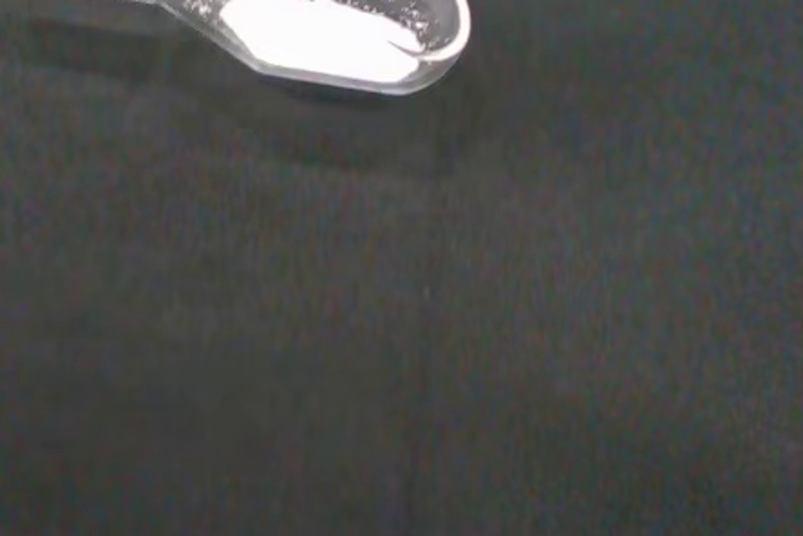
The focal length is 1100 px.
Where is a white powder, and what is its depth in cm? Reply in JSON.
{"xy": [313, 40], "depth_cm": 26.2}
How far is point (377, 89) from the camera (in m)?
0.26
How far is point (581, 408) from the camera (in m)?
0.23
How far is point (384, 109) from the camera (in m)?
0.26
